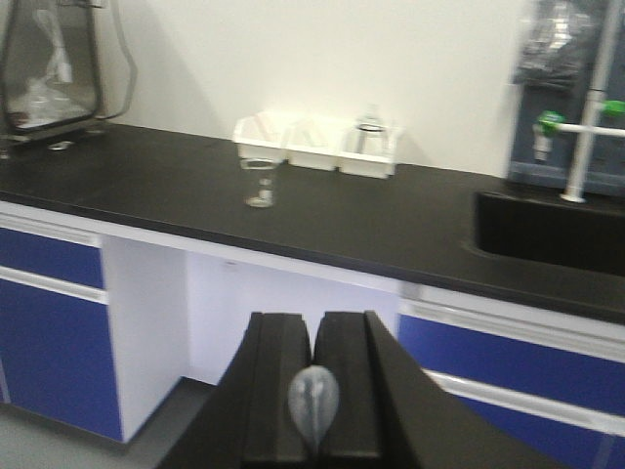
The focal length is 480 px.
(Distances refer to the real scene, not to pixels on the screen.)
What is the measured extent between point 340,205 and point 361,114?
49.8 centimetres

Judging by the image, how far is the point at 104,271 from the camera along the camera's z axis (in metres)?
1.086

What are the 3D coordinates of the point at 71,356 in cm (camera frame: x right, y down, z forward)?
(-59.5, 34.2, 120.4)

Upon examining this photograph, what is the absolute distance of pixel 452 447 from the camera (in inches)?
2.76

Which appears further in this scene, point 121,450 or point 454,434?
point 121,450

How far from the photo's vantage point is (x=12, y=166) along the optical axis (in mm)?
1232

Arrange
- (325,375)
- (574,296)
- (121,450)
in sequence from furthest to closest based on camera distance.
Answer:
(121,450), (574,296), (325,375)

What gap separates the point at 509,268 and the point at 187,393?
110.4 centimetres

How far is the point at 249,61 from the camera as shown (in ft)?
5.131

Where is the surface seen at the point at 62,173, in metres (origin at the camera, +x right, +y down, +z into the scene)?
(-0.622, -0.111, 1.209)

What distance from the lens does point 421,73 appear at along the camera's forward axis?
4.680 ft

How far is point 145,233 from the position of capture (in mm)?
983

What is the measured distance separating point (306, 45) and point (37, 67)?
30.61 inches

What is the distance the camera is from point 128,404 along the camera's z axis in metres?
1.249

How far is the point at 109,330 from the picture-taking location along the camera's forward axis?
1.142 m

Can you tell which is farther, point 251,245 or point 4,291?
point 4,291

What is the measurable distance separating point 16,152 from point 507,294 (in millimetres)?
1274
